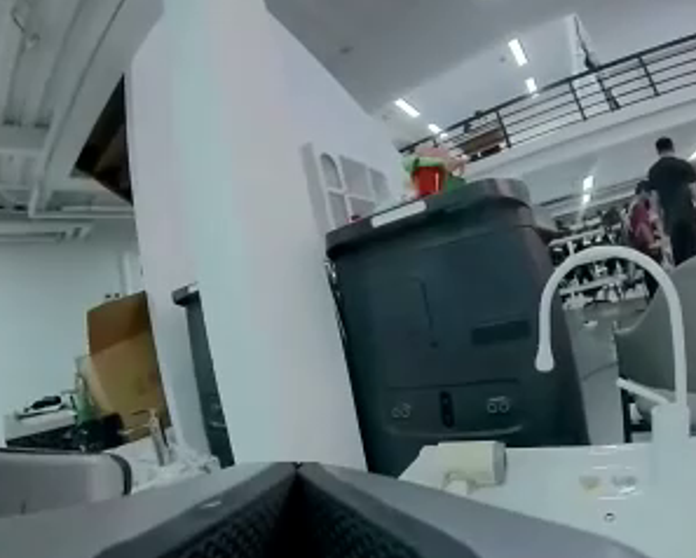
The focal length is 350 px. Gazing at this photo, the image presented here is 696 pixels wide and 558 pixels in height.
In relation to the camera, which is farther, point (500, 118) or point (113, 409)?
point (500, 118)

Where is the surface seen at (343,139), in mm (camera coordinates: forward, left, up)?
(2829, 25, 1154)

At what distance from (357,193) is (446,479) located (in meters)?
2.262

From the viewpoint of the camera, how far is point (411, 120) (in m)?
6.057

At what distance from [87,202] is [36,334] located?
1578 mm

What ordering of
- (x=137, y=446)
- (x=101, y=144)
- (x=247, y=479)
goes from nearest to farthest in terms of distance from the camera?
(x=247, y=479) < (x=137, y=446) < (x=101, y=144)

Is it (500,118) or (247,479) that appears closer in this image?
(247,479)

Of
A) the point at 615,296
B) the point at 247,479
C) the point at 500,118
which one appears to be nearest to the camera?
the point at 247,479

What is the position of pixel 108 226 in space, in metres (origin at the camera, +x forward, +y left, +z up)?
(3.799, 2.955, 0.678)

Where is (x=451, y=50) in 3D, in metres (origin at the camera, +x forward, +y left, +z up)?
(4.928, -1.657, 3.520)

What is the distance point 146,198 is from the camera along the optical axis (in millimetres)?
1542

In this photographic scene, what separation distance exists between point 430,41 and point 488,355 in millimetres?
5694

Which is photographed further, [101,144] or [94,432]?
[101,144]

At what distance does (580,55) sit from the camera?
4711mm

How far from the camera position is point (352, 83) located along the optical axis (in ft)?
17.834

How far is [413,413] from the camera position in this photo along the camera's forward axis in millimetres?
838

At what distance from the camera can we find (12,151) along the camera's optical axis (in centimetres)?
194.5

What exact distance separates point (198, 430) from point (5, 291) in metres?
3.411

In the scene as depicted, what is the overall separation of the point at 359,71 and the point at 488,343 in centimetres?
570.4

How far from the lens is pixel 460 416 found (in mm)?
780

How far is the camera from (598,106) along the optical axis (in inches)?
189.70

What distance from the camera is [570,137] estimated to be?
5006 millimetres

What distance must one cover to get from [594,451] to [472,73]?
647.6 centimetres
